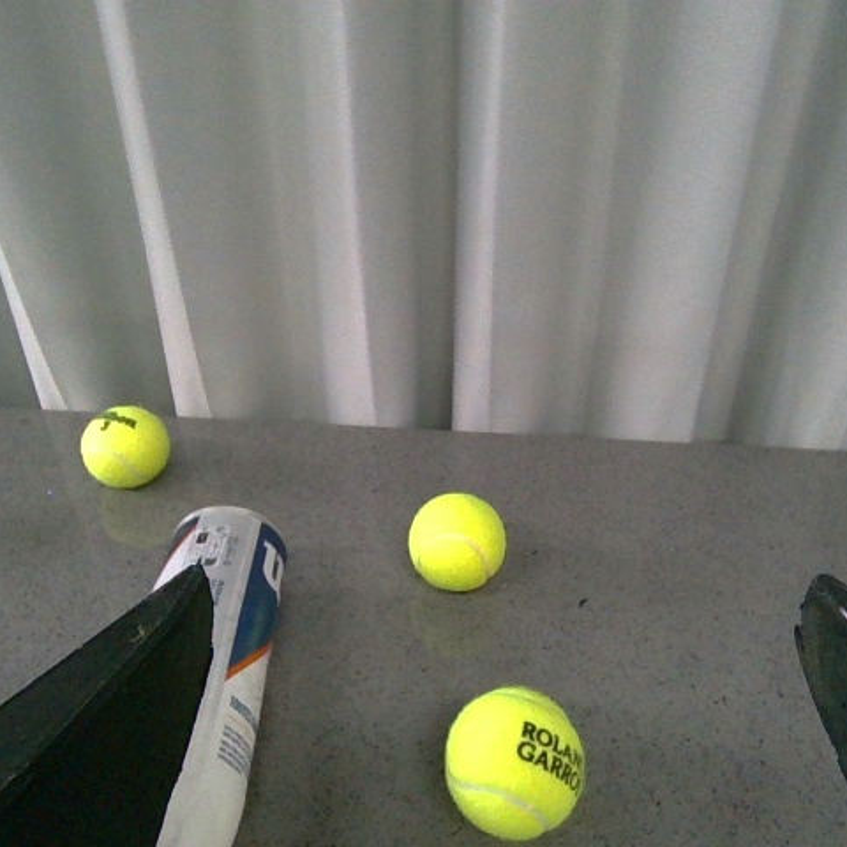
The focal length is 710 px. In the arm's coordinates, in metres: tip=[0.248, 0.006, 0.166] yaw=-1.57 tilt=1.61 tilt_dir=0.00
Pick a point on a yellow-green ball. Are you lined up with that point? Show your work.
Yellow-green ball: pixel (512, 754)
Going straight down, the gripper lands: below the image
Error right in the image: about 0.020 m
Error up in the image: about 0.136 m
Image right, in the arm's axes = (cos(yaw), sin(yaw)) = (cos(-1.57), sin(-1.57)) = (0.001, -1.000)
Image up, in the arm's axes = (-sin(yaw), cos(yaw)) = (1.000, 0.001)
Move = error right * image right + error up * image up = 0.020 * (0.001, -1.000) + 0.136 * (1.000, 0.001) = (0.136, -0.020) m
New position = tip + move = (0.248, 0.006) + (0.136, -0.020) = (0.384, -0.014) m
Distance to move = sqrt(0.136^2 + (-0.020)^2) = 0.137 m
Lined up (within 0.02 m)? 0.137 >= 0.02, so no
